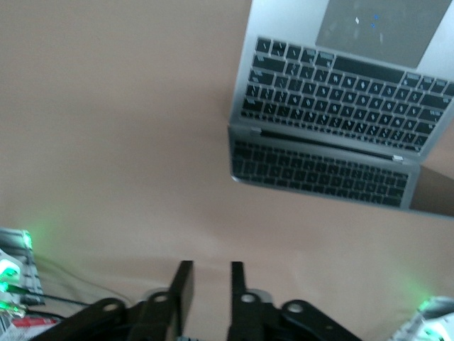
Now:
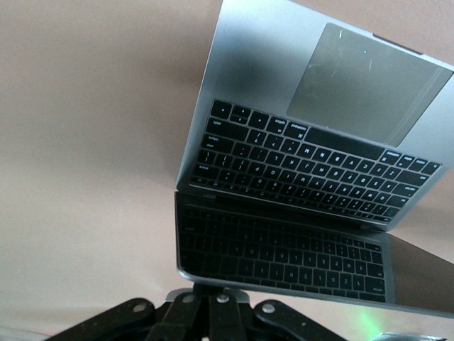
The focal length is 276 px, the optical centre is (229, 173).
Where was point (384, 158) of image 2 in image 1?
[405, 81]
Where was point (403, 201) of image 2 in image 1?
[430, 127]
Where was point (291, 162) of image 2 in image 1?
[323, 91]
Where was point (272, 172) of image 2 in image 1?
[308, 102]
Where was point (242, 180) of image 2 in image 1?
[282, 111]
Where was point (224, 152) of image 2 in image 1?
[267, 84]
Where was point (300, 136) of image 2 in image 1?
[328, 64]
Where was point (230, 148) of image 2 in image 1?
[272, 81]
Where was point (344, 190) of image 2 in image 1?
[372, 117]
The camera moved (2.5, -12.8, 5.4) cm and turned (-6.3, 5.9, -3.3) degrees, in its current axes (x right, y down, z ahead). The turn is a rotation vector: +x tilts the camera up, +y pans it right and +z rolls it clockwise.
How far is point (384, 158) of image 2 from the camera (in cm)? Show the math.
Match in image 1: (405, 81)
Lens distortion: small
Corrected for the turn = (405, 81) rotated by (6.3, -5.9, 3.3) degrees = (379, 62)
Disparity in y = 62 - 158 = -96 px
Pixels from centre = 62 - 173 = -111 px
Depth = (focal length × move down - pixels from centre × move ahead) / disparity = (276 × (-12.8) - (-111) × 5.4) / (-96) = (-3532.8 - (-599.4)) / (-96) = -2933.4 / (-96) = 30.6 cm
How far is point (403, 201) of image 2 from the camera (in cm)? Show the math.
Match in image 1: (430, 127)
Lens distortion: small
Corrected for the turn = (430, 127) rotated by (6.3, -5.9, 3.3) degrees = (396, 110)
Disparity in y = 110 - 201 = -91 px
Pixels from centre = 110 - 173 = -63 px
Depth = (focal length × move down - pixels from centre × move ahead) / disparity = (276 × (-12.8) - (-63) × 5.4) / (-91) = (-3532.8 - (-340.2)) / (-91) = -3192.6 / (-91) = 35.1 cm
